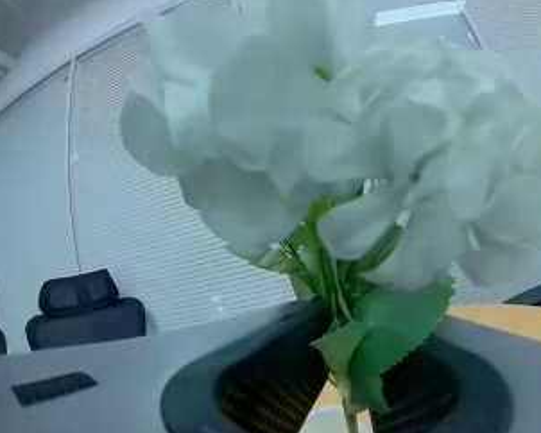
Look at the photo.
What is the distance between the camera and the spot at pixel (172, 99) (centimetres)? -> 8 centimetres or so.
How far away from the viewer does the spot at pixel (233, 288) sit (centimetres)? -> 112 centimetres from the camera.
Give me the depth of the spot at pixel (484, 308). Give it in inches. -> Around 23 inches.
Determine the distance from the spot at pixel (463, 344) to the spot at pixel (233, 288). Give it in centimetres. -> Close to 111 centimetres.
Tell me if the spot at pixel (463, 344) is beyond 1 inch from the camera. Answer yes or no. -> yes
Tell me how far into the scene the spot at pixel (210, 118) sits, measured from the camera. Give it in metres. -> Its depth is about 0.08 metres.
